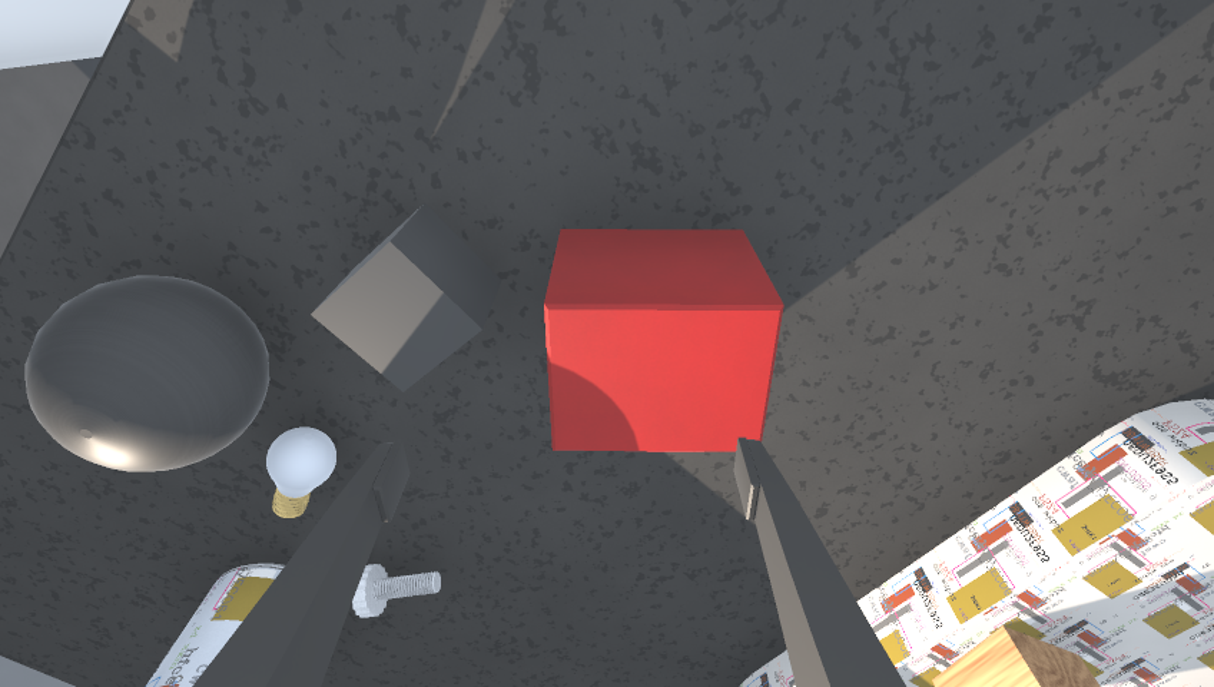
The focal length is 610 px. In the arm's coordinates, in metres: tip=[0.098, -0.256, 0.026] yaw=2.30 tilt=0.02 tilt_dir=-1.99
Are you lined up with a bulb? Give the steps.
Bulb: at (298, 468)
Spot straight below the gripper: (577, 378)
Gap right in the picture: about -0.116 m
Gap up in the picture: about -0.067 m
Picture right, in the arm's axes = (cos(yaw), sin(yaw)) = (cos(2.30), sin(2.30)) = (-0.666, 0.746)
Picture up, in the arm's axes = (-sin(yaw), cos(yaw)) = (-0.746, -0.666)
Move = gap right * picture right + gap up * picture up = -0.116 * (-0.666, 0.746) + (-0.067) * (-0.746, -0.666) = (0.127, -0.042) m
New position = tip + move = (0.098, -0.256) + (0.127, -0.042) = (0.225, -0.298) m
Length of the move = sqrt(0.127^2 + (-0.042)^2) = 0.134 m
Lined up (within 0.02 m)? 0.134 >= 0.02, so no
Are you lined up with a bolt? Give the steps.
Bolt: at (384, 588)
Spot straight below the gripper: (577, 378)
Gap right in the picture: about -0.101 m
Gap up in the picture: about -0.151 m
Picture right, in the arm's axes = (cos(yaw), sin(yaw)) = (cos(2.30), sin(2.30)) = (-0.666, 0.746)
Picture up, in the arm's axes = (-sin(yaw), cos(yaw)) = (-0.746, -0.666)
Move = gap right * picture right + gap up * picture up = -0.101 * (-0.666, 0.746) + (-0.151) * (-0.746, -0.666) = (0.180, 0.025) m
New position = tip + move = (0.098, -0.256) + (0.180, 0.025) = (0.278, -0.231) m
Length of the move = sqrt(0.180^2 + 0.025^2) = 0.182 m
Lined up (within 0.02 m)? 0.182 >= 0.02, so no
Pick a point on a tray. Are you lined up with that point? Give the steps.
Tray: at (1097, 600)
Spot straight below the gripper: (577, 378)
Gap right in the picture: about 0.256 m
Gap up in the picture: about -0.176 m
Picture right, in the arm's axes = (cos(yaw), sin(yaw)) = (cos(2.30), sin(2.30)) = (-0.666, 0.746)
Picture up, in the arm's axes = (-sin(yaw), cos(yaw)) = (-0.746, -0.666)
Move = gap right * picture right + gap up * picture up = 0.256 * (-0.666, 0.746) + (-0.176) * (-0.746, -0.666) = (-0.039, 0.308) m
New position = tip + move = (0.098, -0.256) + (-0.039, 0.308) = (0.059, 0.052) m
Length of the move = sqrt((-0.039)^2 + 0.308^2) = 0.310 m
Lined up (within 0.02 m)? 0.310 >= 0.02, so no
